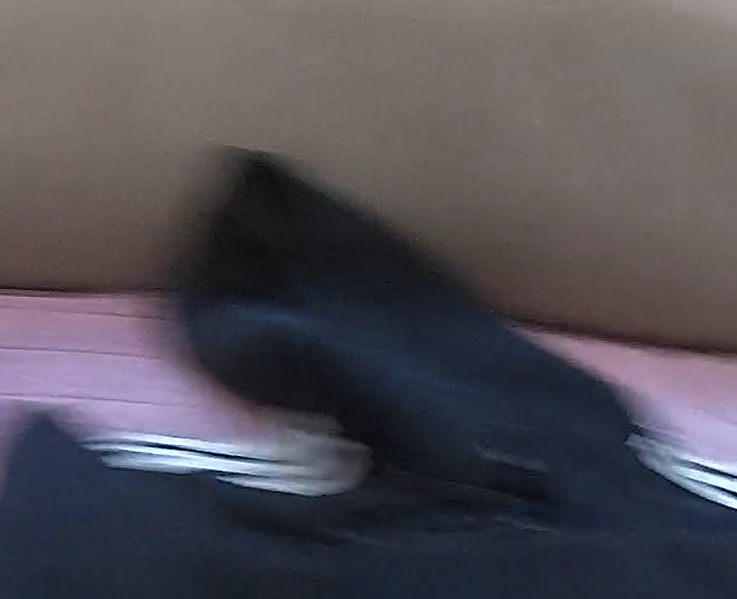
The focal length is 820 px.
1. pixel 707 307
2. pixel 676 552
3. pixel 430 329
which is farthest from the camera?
pixel 707 307

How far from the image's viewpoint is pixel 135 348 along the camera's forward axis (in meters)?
0.525

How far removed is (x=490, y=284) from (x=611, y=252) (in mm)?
96

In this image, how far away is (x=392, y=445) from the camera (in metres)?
0.370

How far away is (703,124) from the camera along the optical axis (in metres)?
0.596

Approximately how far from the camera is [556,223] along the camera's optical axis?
0.597 metres

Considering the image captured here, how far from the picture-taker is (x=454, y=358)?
1.553 ft

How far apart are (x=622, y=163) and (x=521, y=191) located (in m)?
0.081

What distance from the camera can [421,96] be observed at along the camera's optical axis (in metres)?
0.579

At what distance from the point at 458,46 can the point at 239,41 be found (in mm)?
153

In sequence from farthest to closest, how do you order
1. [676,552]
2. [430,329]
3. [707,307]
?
1. [707,307]
2. [430,329]
3. [676,552]

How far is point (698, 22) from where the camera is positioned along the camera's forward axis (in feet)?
1.943

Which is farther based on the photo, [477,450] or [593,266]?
[593,266]

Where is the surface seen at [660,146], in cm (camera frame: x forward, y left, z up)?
(59.5, -21.7, 12.2)

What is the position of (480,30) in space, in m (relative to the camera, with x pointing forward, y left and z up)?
(0.579, -0.079, 0.198)

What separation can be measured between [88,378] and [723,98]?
1.647 ft

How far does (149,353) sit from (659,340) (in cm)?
38.2

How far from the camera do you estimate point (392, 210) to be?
58.5 cm

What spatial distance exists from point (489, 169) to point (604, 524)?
0.301 metres

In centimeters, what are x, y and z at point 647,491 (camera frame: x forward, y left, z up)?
(39.0, -14.0, -9.2)

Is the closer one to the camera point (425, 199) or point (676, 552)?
point (676, 552)

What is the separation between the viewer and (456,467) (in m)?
0.360

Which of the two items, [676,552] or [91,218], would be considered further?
[91,218]
